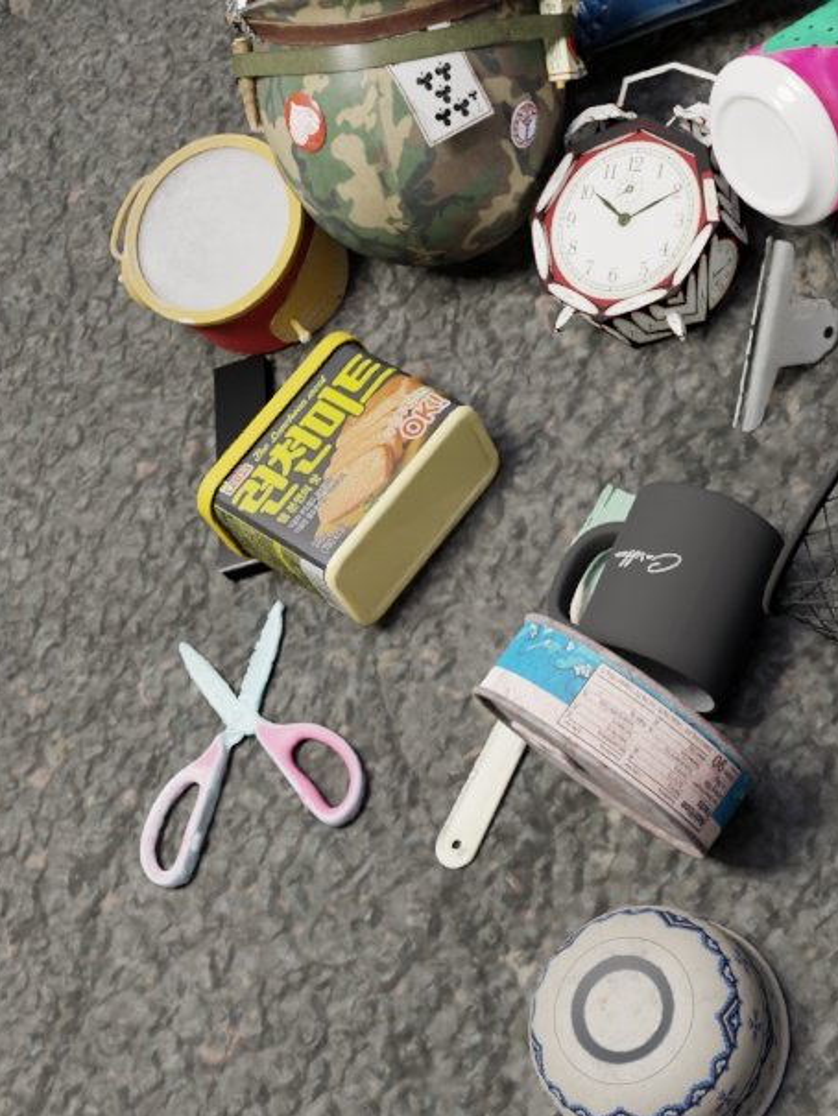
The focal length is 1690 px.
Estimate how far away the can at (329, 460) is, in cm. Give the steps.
Edges: (426, 382), (272, 570)
Real span across the view ≈ 13.2 cm
Apparent span = √((426 − 272)² + (570 − 382)²) = 243 px
Depth = focal length × real span ÷ apparent span = 1690 × 13.2 ÷ 243 = 91.8 cm
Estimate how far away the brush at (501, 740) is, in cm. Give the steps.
Edges: (624, 490), (447, 868)
Real span across the view ≈ 21.4 cm
Apparent span = √((624 − 447)² + (868 − 490)²) = 417 px
Depth = focal length × real span ÷ apparent span = 1690 × 21.4 ÷ 417 = 86.7 cm
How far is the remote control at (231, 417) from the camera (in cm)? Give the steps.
Edges: (243, 357), (248, 578)
Real span across the view ≈ 13.2 cm
Apparent span = √((248 − 243)² + (578 − 357)²) = 221 px
Depth = focal length × real span ÷ apparent span = 1690 × 13.2 ÷ 221 = 100.9 cm
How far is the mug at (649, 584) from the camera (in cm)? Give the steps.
Edges: (572, 542), (749, 657)
Real span across the view ≈ 10.3 cm
Apparent span = √((749 − 572)² + (657 − 542)²) = 211 px
Depth = focal length × real span ÷ apparent span = 1690 × 10.3 ÷ 211 = 82.5 cm
